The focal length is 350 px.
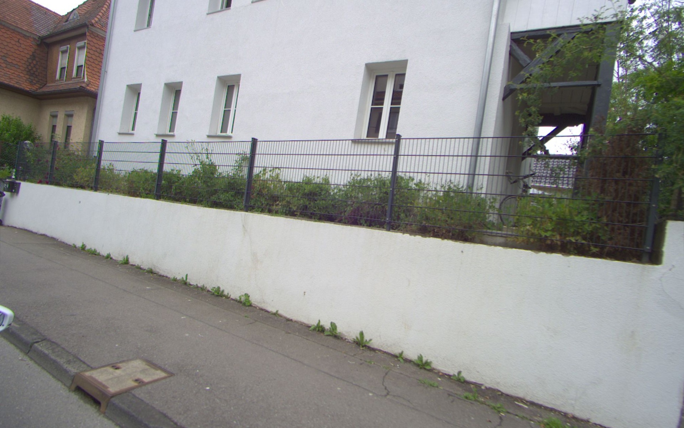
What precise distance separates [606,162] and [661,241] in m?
0.83

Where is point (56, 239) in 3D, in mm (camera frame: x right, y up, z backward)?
(-7125, -374, -8713)

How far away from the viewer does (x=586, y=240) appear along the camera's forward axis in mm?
3391

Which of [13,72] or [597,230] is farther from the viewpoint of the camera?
[13,72]

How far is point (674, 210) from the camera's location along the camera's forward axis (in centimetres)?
334

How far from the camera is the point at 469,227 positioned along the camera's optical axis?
4398 mm

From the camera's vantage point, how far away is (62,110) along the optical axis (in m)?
15.3

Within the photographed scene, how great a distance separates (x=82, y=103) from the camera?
14416 mm

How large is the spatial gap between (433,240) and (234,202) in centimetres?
409

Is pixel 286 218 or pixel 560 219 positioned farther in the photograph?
pixel 286 218

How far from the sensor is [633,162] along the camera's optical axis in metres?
3.34

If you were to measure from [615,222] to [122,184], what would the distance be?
9.23 meters

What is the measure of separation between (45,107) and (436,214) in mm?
19769

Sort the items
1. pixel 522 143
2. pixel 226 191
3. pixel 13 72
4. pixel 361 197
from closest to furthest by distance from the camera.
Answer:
pixel 522 143, pixel 361 197, pixel 226 191, pixel 13 72

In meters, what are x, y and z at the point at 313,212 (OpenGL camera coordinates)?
(-0.43, 0.14, -4.96)

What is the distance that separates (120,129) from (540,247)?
430 inches

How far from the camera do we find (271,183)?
21.7ft

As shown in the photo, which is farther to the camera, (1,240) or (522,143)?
(1,240)

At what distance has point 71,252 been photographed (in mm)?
7514

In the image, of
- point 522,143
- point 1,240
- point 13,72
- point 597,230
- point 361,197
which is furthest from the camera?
point 13,72

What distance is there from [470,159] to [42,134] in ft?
64.6

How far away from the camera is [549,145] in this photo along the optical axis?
3.57 metres

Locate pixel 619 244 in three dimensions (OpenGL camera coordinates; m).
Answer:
(2.57, -0.19, -3.27)
